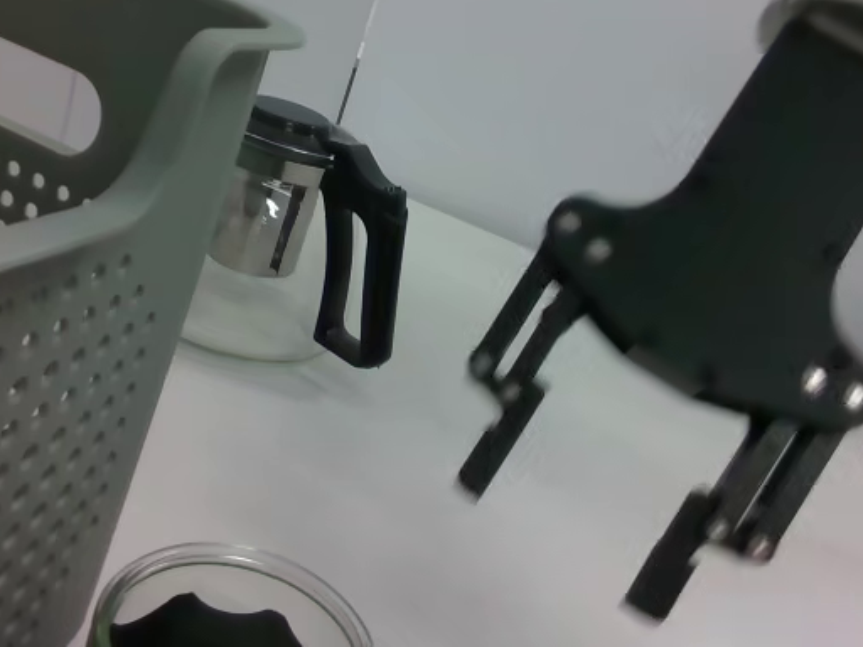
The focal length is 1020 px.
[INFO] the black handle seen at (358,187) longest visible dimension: 108 mm
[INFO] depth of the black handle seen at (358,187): 482 mm
